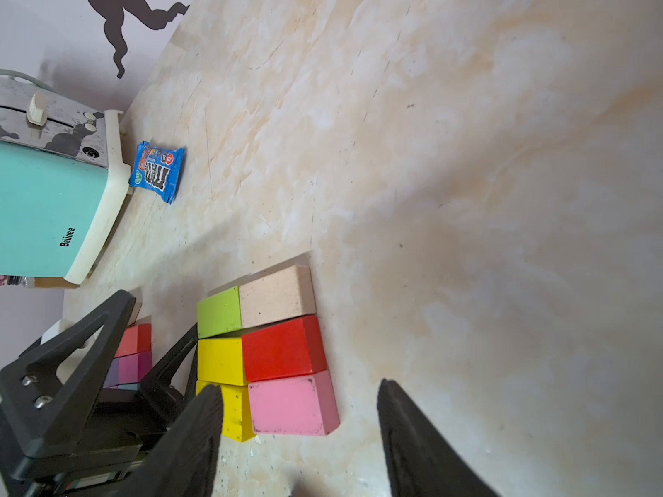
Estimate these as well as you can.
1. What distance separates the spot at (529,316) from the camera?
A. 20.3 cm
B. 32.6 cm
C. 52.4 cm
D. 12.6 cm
D
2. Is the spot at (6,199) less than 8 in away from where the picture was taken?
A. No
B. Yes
A
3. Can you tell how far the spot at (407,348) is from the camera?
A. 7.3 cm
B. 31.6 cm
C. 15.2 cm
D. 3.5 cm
C
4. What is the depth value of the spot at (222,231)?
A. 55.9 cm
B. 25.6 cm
B
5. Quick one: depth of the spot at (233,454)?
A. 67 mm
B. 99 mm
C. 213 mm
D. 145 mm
C
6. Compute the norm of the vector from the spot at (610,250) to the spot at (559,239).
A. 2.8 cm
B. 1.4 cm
B
